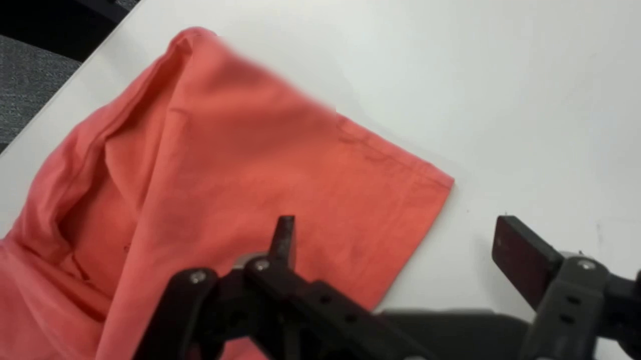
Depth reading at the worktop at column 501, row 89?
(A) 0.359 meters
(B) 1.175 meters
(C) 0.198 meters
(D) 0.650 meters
C
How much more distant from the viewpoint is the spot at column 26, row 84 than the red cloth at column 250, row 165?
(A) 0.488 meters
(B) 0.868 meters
B
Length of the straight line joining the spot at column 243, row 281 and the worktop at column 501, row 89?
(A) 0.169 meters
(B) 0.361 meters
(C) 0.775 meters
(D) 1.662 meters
A
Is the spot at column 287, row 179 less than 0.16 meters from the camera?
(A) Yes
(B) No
B
